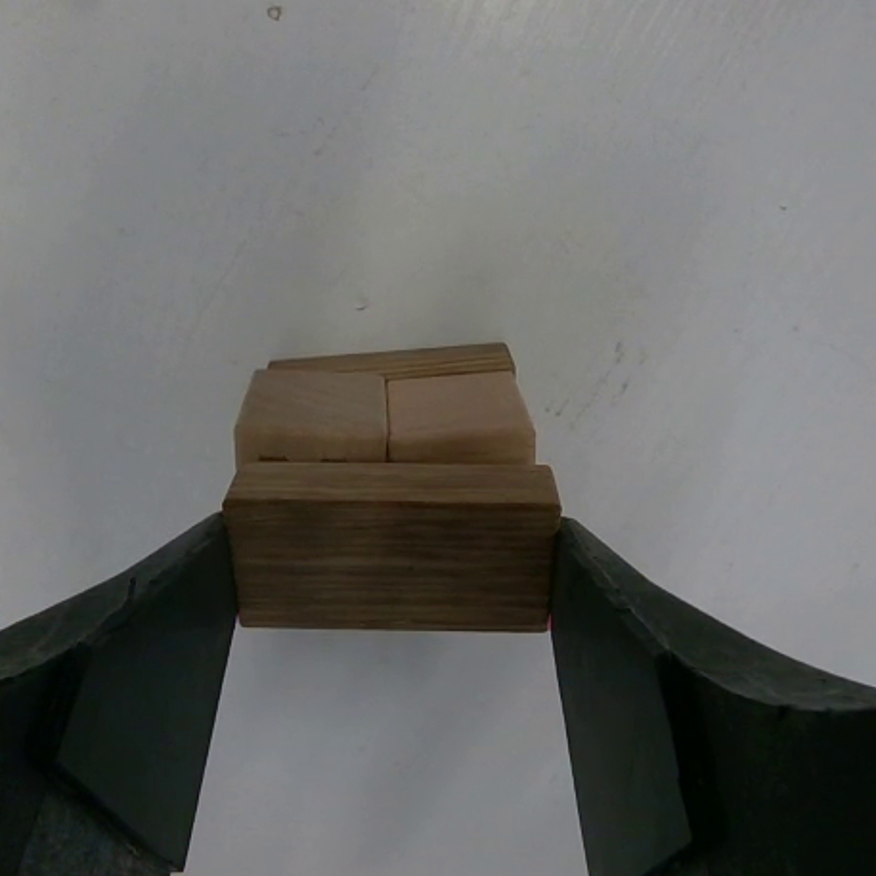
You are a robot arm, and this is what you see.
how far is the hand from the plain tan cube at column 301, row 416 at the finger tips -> 29 mm away.
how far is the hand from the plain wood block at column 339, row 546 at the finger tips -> 17 mm away.
